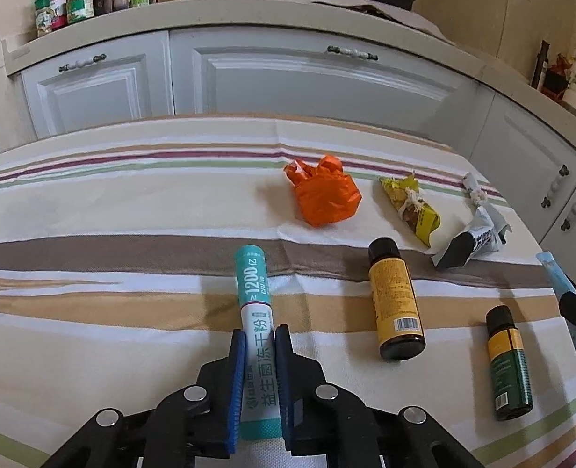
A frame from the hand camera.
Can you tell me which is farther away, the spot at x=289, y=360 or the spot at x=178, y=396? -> spot at x=289, y=360
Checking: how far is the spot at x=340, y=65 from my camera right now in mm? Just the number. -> 574
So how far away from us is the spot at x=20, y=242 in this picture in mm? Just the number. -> 150
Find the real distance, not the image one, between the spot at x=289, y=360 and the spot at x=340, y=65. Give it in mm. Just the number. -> 662
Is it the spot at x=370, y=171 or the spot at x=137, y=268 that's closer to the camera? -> spot at x=137, y=268
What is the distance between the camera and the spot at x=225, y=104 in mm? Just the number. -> 606
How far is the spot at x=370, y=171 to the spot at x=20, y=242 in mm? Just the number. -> 317
